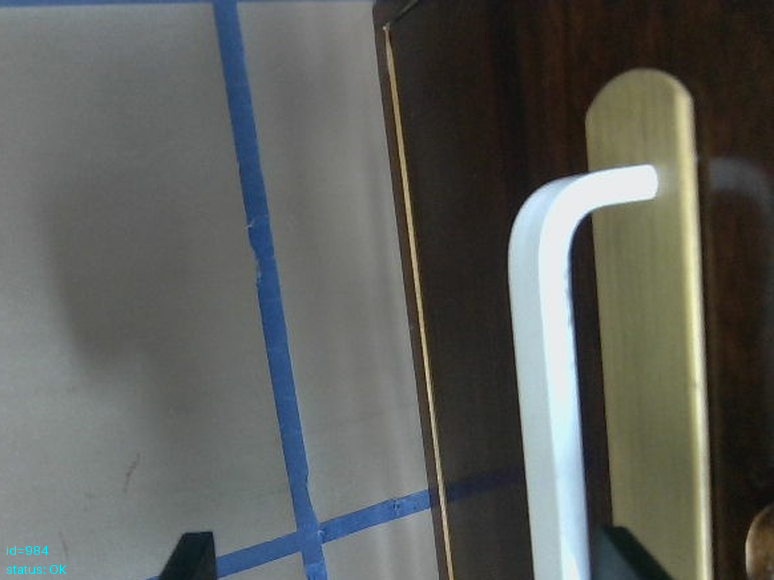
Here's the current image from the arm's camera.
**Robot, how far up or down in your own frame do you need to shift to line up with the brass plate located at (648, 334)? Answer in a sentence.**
Moving 0.056m up aligns it.

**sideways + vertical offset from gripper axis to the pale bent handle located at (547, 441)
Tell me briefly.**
Just 0.031m right and 0.033m up.

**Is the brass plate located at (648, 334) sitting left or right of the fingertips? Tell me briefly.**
Looks like right.

